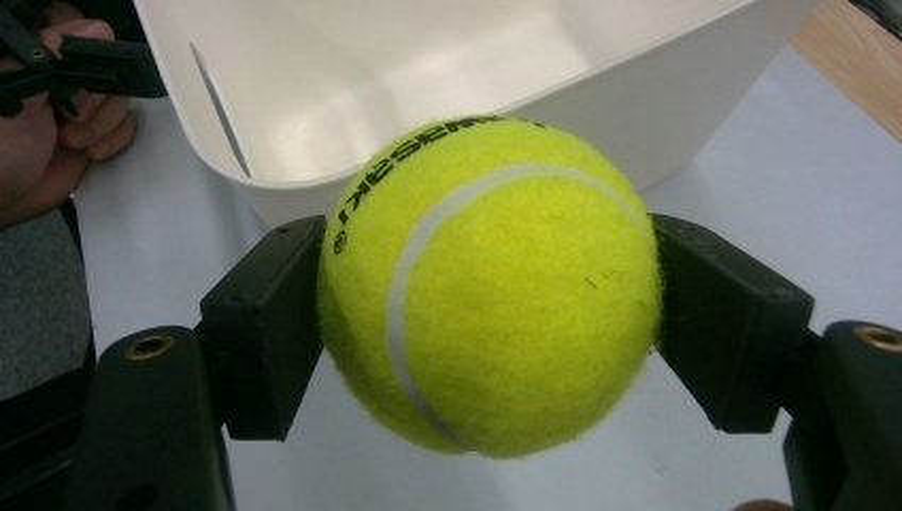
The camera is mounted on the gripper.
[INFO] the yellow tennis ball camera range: 7.1 cm.
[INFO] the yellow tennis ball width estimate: 6.4 cm.
